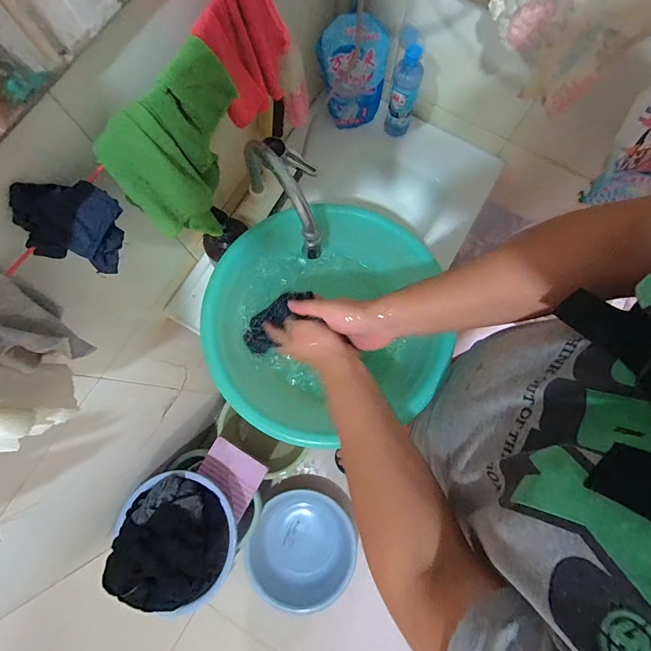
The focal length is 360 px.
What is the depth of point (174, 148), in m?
0.39
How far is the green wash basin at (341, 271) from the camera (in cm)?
56.2
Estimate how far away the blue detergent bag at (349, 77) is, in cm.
65.3
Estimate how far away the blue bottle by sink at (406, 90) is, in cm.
65.6
